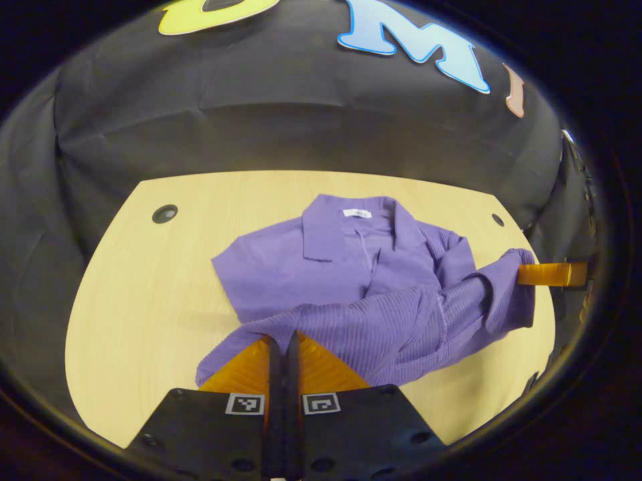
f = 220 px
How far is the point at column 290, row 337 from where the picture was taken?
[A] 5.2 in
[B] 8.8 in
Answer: A
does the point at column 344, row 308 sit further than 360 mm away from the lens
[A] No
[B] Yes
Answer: A
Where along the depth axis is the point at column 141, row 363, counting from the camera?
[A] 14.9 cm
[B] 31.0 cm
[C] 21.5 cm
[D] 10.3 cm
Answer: A
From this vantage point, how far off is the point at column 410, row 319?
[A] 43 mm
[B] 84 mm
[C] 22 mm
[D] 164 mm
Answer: D
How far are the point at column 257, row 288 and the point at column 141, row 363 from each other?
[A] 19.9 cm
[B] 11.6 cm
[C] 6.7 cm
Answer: A
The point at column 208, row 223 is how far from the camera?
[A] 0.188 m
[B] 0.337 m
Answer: B
